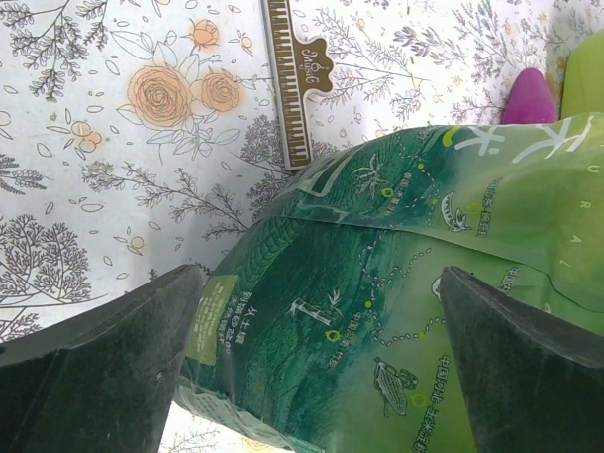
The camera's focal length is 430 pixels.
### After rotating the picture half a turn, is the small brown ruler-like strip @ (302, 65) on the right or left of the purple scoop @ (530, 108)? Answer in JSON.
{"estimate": "right"}

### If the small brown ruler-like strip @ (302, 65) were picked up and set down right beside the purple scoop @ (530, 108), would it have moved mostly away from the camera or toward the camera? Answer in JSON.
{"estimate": "away from the camera"}

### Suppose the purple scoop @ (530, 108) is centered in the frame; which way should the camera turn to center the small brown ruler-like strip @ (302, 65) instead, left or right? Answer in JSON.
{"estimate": "left"}

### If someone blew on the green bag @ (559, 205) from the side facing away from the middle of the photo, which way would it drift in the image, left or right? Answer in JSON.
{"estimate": "left"}

